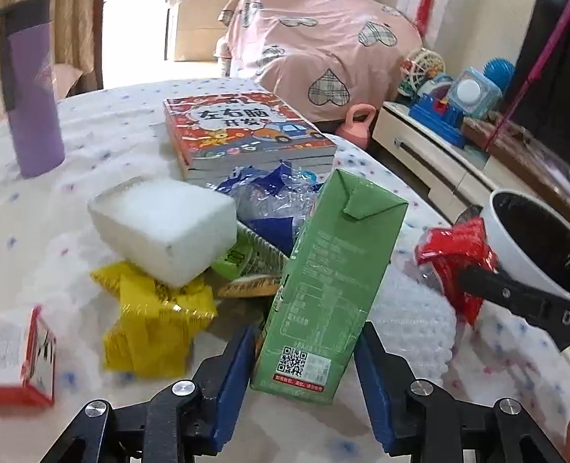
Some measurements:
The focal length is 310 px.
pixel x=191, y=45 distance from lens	110.9 in
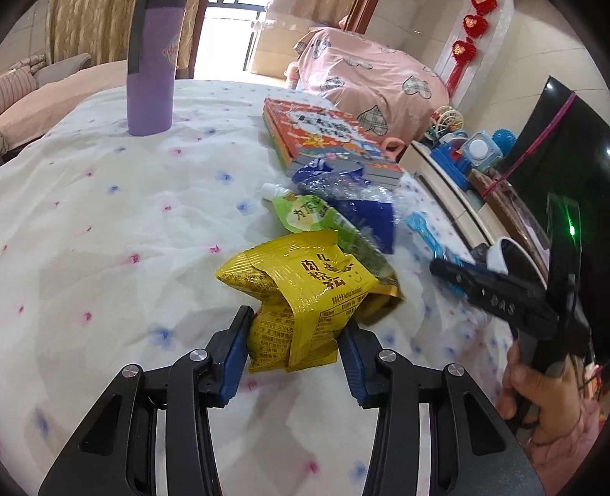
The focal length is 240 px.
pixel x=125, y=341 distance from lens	3.9 in
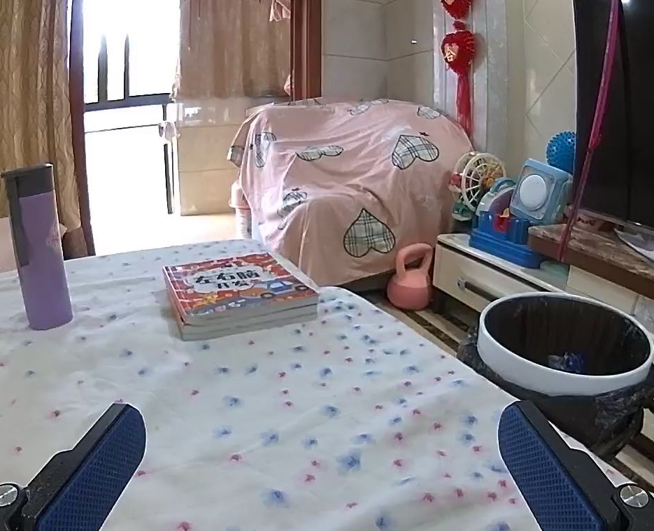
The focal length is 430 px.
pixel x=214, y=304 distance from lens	18.2 in
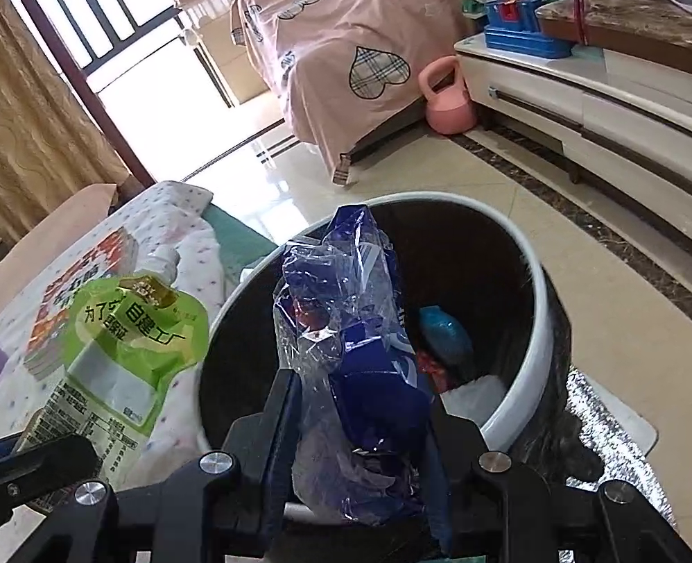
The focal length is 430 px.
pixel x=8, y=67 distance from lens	58.7 in
